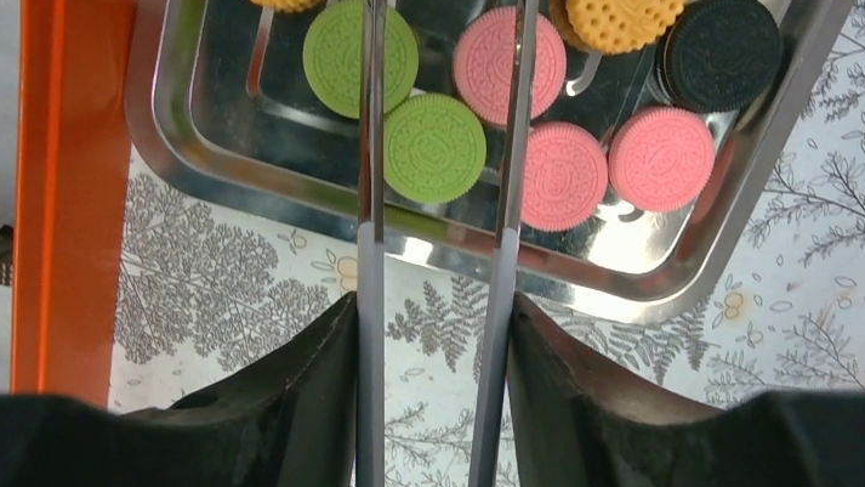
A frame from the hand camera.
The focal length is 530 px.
Estimate the left/right move needed to align the gripper with the metal tray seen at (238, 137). In centimeters, please. Left by 8.2 cm
Distance of the orange box seen at (78, 3) from the gripper fingertips (centimeters)? 14.4 cm
In this picture, how far from the camera is the metal tray (centimeters)? 21.8 cm
